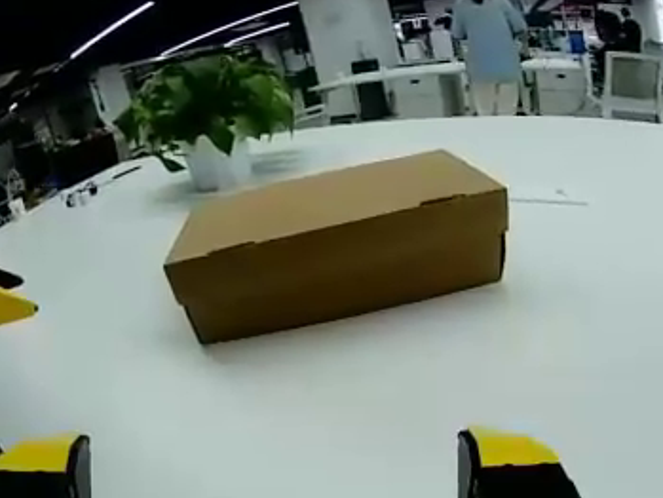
1 metre: is the potted green plant at (213, 107) farther than that from the camera? No.
Find which of the surface at (386, 21) and the surface at (337, 394) lies farther from the camera. The surface at (386, 21).
hey which is further back, the surface at (506, 141) or the surface at (487, 291) The surface at (506, 141).
Tell me the distance from the camera to the surface at (242, 436). Report lengths in metres. 0.250 metres.
Which lies at a shorter distance from the camera: the surface at (73, 63) or the surface at (496, 10)? The surface at (496, 10).
The potted green plant at (213, 107) and the surface at (386, 21): distance? Report lengths in metres. 5.159 metres.
